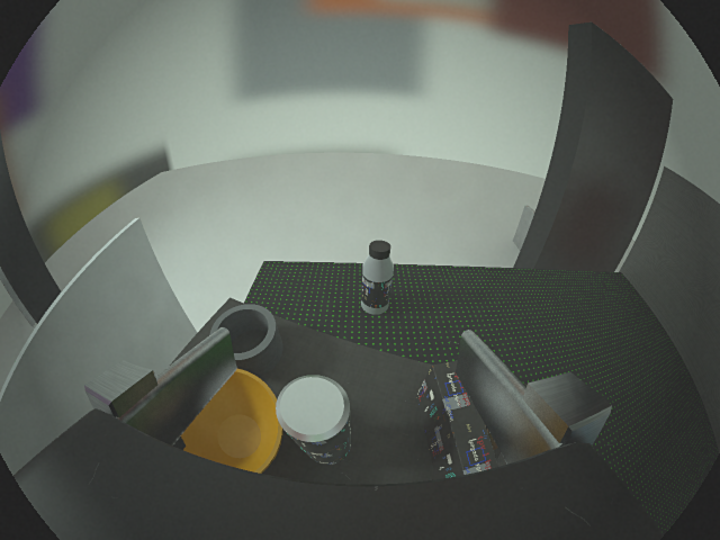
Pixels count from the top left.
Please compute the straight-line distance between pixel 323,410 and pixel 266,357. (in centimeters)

17.0 cm.

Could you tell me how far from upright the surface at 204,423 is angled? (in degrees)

43°.

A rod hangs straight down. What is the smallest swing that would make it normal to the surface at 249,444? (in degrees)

0°.

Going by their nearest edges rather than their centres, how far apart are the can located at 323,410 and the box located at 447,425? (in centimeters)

8.7 cm.

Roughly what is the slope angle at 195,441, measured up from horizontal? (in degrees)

52°.

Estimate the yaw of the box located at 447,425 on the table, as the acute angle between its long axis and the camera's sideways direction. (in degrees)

84°.

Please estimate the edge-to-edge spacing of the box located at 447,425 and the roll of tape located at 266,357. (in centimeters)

19.0 cm.

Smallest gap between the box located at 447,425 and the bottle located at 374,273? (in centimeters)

14.9 cm.

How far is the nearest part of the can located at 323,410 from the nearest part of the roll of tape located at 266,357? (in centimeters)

10.0 cm.

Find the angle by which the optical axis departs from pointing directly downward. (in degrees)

52°.

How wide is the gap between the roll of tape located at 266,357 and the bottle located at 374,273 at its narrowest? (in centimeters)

14.0 cm.

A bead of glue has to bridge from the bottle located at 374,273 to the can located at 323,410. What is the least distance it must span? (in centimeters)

18.7 cm.

